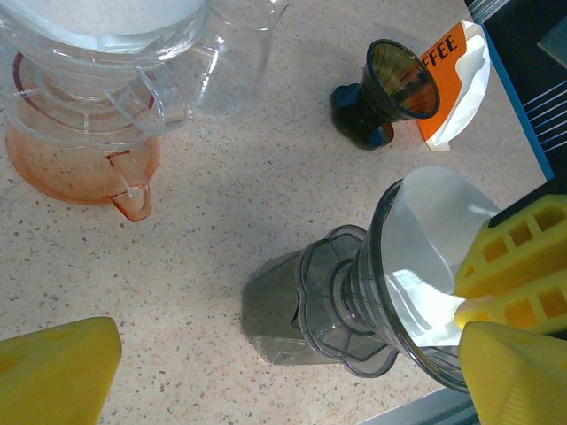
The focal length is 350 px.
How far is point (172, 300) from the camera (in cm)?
26.7
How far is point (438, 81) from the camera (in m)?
0.467
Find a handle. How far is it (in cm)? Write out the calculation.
Position in the image: (133, 201)
Opposite edges: (125, 152), (133, 220)
Apparent span = √((133 - 125)² + (220 - 152)²) = 68 px
True span ≈ 4.5 cm
Depth = focal length × true span / apparent span = 350 × 4.5 / 68 = 23.2 cm
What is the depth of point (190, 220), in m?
0.297
